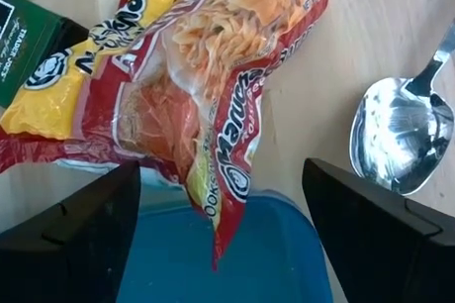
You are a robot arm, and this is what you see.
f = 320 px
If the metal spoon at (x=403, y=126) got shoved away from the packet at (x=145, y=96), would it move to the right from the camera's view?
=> yes
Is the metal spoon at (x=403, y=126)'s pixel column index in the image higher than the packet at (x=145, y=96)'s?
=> yes
